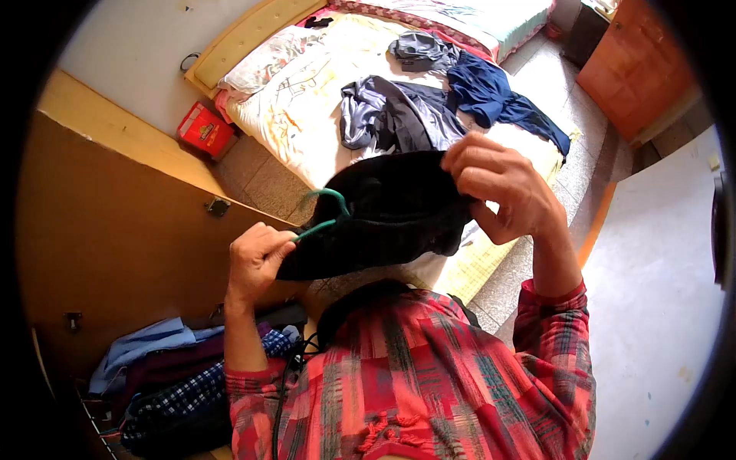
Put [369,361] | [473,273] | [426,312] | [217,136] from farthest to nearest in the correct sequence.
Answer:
[217,136] → [473,273] → [426,312] → [369,361]

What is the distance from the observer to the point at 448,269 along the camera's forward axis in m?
0.819

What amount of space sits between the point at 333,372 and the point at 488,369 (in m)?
0.187

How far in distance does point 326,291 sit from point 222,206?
1.121 metres

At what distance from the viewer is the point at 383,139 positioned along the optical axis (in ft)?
2.953

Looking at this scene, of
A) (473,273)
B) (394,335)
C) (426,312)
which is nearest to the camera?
(394,335)

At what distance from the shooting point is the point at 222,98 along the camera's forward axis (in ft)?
3.799

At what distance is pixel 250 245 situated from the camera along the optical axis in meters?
0.262

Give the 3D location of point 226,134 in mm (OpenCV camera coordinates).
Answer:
(-1161, -777, 1470)

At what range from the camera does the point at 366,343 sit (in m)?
0.303

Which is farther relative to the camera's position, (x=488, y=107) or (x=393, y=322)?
(x=488, y=107)

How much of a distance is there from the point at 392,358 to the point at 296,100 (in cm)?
124.8

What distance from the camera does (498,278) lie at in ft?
4.173

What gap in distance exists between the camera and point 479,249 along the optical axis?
0.809m

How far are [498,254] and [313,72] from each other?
1.304 meters

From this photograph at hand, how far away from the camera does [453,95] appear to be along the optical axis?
3.049ft

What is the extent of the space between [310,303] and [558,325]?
4.793ft

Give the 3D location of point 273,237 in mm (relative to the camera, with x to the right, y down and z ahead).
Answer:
(-127, 5, 280)

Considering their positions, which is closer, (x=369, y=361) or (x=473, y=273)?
(x=369, y=361)

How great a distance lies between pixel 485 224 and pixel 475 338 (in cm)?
16.9

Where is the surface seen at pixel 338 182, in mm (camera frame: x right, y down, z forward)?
(-44, -64, 291)

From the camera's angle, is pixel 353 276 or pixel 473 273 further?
pixel 353 276

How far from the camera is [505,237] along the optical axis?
194 mm
